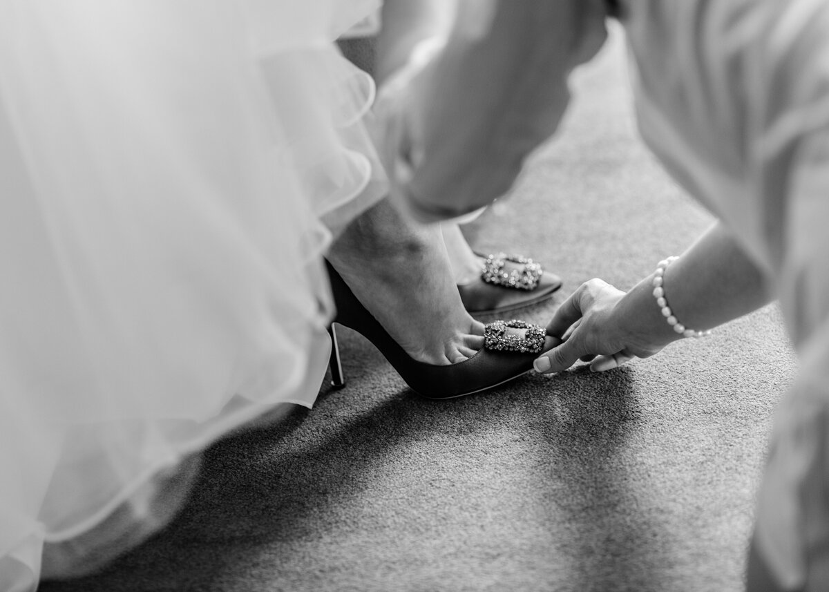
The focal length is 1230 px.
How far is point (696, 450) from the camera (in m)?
1.095
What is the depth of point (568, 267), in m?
1.407
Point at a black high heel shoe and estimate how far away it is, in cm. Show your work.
Position in the image: (420, 371)
Edge pixels: (332, 324), (517, 377)
Apparent size = √((517 - 332)² + (377 - 324)²) = 192 px
Physical size ≈ 18.6 cm
Distance from the camera = focal length × physical size / apparent size = 1230 × 18.6 / 192 = 119.2 cm
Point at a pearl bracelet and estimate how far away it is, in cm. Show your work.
Position in the image: (664, 302)
Edge pixels: (656, 265), (687, 336)
Apparent size = √((687 - 656)² + (336 - 265)²) = 77 px
Physical size ≈ 6.5 cm
Distance from the camera = focal length × physical size / apparent size = 1230 × 6.5 / 77 = 103.8 cm
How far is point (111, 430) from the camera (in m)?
0.984
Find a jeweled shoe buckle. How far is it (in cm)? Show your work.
Position in the image: (513, 340)
Edge pixels: (483, 334), (543, 339)
Apparent size = √((543 - 483)² + (339 - 334)²) = 60 px
Physical size ≈ 5.9 cm
Distance from the camera = focal length × physical size / apparent size = 1230 × 5.9 / 60 = 121.0 cm
